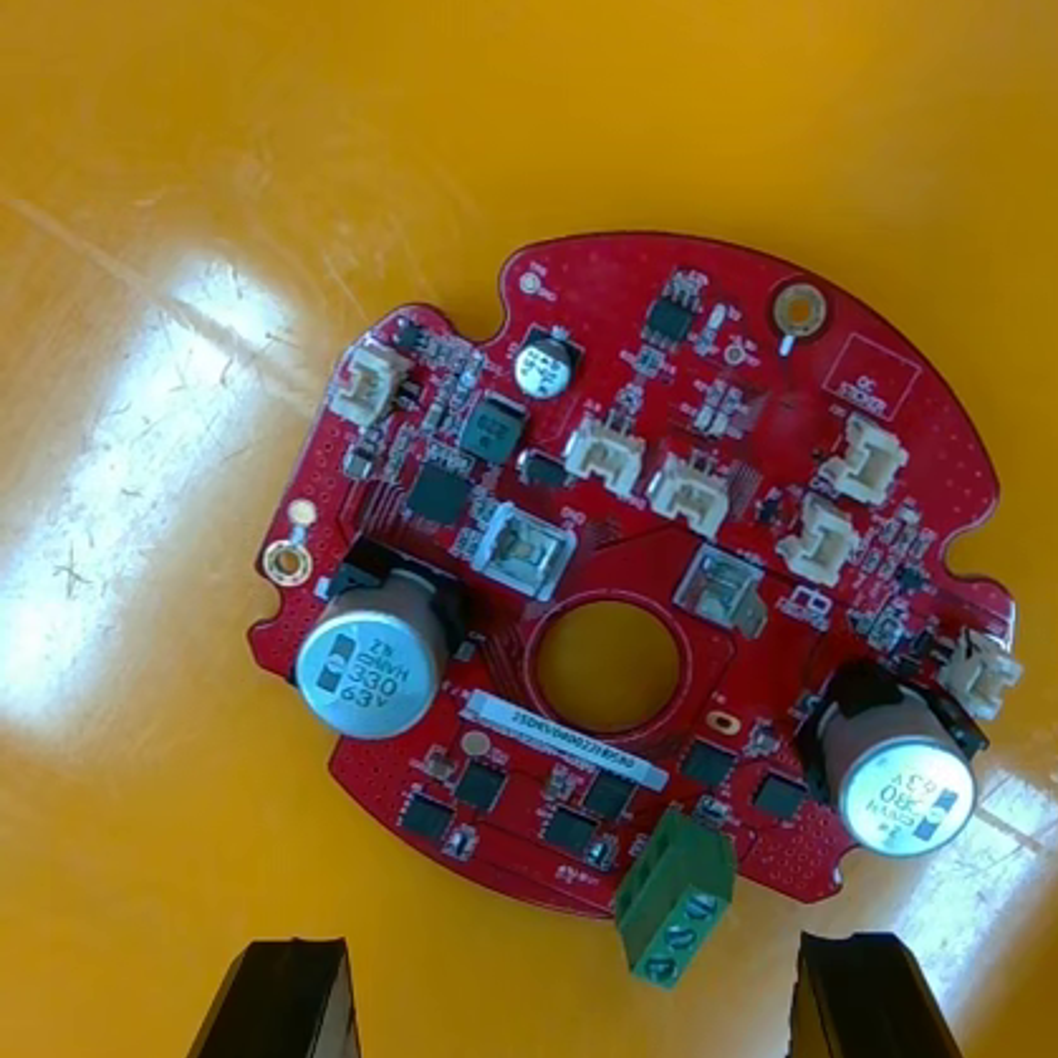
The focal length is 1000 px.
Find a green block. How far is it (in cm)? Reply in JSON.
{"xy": [672, 915], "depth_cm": 12.0}
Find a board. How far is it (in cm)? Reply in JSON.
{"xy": [619, 584], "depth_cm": 12.3}
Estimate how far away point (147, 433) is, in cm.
12.6
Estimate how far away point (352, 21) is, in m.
0.121
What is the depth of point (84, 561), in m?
0.128
